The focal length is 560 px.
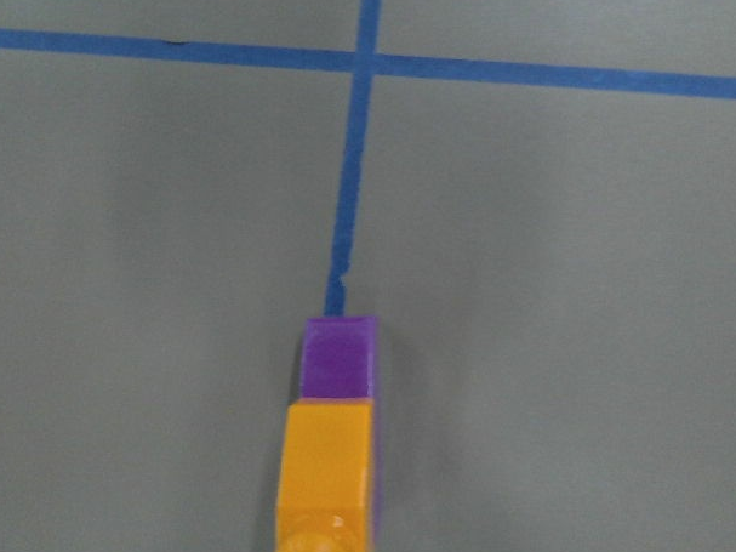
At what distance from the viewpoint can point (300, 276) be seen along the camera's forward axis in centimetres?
27.8

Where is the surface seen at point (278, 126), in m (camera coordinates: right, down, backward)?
(-0.045, -0.075, -0.284)

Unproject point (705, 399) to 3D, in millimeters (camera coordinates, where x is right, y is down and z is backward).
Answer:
(157, 58, -259)

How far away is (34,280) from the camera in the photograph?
294 mm

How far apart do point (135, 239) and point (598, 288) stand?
0.757 feet

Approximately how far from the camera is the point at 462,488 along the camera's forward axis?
269 millimetres

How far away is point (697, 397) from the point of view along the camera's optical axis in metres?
0.26

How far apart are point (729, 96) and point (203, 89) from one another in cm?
25.7

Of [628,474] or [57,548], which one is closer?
[628,474]

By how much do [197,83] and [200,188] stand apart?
55 millimetres

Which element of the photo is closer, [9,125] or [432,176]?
[432,176]

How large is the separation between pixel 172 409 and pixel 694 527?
256mm

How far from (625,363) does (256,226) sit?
7.47 inches

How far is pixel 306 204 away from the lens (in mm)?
280

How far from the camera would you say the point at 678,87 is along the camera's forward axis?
264 mm

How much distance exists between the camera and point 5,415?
294 millimetres

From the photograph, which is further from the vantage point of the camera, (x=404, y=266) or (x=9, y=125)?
(x=9, y=125)

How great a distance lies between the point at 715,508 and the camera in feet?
0.84

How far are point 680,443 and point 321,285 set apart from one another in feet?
0.61

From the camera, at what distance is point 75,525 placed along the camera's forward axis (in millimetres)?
288

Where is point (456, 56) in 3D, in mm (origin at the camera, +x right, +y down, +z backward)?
(44, -108, -275)
